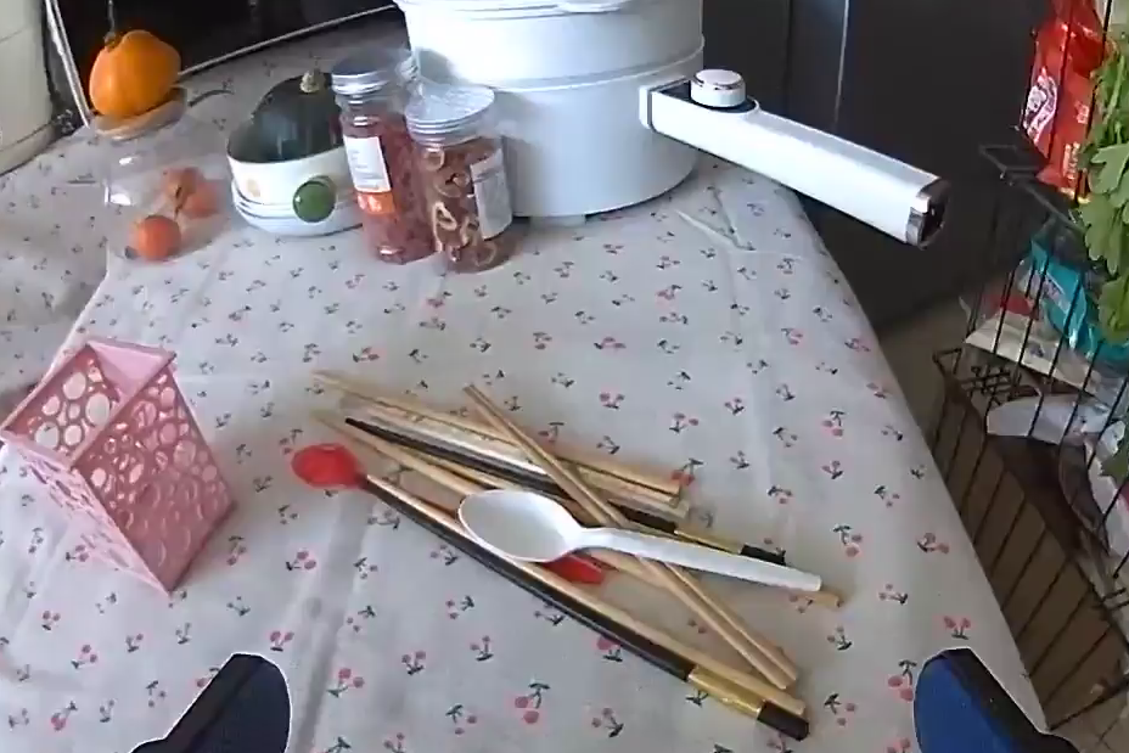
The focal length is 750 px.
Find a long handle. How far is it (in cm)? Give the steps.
Position in the image: (651, 546)
Opposite edges: (583, 533), (820, 582)
Span in the image = √((820 − 583)² + (582 − 533)²) = 242 px
Real span ≈ 10.5 cm
Depth = focal length × real span ÷ span in the image = 750 × 10.5 ÷ 242 = 32.5 cm
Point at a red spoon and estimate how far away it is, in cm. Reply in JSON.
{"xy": [327, 464], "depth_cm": 38.5}
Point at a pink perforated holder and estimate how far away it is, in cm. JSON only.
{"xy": [104, 431], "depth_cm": 27.0}
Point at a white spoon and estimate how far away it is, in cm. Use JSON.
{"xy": [516, 524], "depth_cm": 33.7}
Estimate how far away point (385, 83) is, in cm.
42.5
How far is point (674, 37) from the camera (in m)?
0.456
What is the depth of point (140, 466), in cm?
29.8
